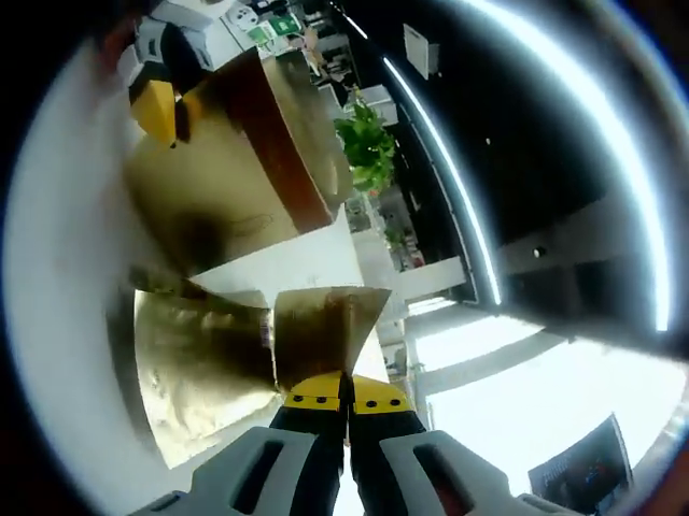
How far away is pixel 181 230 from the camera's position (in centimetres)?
13.6

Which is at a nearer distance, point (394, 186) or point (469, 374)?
point (469, 374)

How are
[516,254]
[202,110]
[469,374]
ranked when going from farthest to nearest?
[516,254] > [469,374] > [202,110]

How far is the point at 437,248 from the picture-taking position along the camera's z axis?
6129 mm

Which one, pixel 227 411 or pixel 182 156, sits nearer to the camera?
pixel 182 156

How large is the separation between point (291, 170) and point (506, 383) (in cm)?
254.4

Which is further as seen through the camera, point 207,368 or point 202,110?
point 207,368

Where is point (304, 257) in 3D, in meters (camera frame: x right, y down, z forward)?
(-0.108, -0.017, 0.472)

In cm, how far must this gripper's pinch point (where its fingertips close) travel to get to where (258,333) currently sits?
14.9

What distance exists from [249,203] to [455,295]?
261.94 inches

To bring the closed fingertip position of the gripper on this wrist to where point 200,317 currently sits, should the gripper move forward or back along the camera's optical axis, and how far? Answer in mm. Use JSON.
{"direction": "forward", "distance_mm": 22}

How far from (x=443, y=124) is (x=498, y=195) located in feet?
5.804

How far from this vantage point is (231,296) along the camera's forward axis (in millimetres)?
225

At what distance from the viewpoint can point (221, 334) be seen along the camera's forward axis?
16.7 cm

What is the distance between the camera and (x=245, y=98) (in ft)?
0.295

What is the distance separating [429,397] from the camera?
6.384 feet

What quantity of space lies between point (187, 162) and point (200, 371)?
0.148 meters

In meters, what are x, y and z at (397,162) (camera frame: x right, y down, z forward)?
(1.208, -2.941, 6.002)

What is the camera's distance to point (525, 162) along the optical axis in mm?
2030

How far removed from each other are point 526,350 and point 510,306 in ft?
6.101

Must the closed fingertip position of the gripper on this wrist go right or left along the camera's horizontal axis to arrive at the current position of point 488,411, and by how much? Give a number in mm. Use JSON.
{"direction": "right", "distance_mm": 1119}

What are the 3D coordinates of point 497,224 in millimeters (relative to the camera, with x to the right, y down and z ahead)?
(2435, -710, 3329)

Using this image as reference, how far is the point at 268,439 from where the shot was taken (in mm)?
51

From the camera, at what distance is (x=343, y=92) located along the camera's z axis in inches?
109.36

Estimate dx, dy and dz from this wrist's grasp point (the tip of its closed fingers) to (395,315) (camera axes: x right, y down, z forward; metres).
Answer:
(0.202, 0.211, 1.060)

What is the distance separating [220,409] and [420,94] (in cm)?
520.7

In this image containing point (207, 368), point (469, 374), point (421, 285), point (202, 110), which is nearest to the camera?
point (202, 110)
